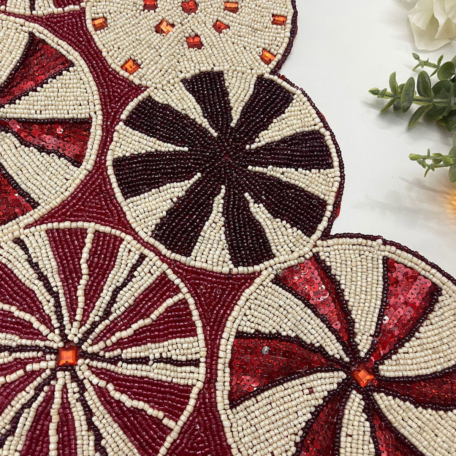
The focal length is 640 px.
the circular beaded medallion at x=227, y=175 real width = 4 inches
